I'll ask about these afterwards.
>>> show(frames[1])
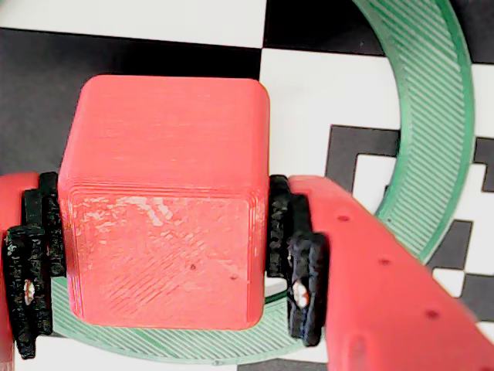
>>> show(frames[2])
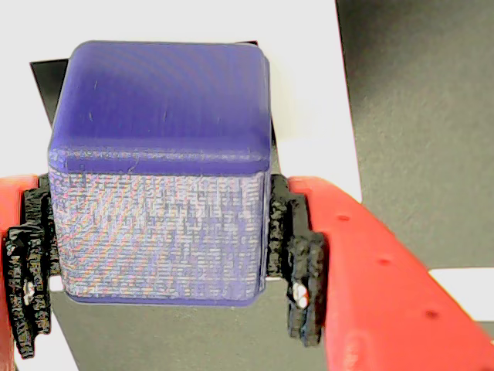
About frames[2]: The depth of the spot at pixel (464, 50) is 76 mm.
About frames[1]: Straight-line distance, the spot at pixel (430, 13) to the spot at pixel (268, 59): 38 mm.
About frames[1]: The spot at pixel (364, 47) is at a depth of 115 mm.
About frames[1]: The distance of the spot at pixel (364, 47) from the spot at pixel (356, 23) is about 6 mm.
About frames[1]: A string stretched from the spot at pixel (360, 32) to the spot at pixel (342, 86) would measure 13 mm.
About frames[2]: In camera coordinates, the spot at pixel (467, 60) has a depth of 76 mm.
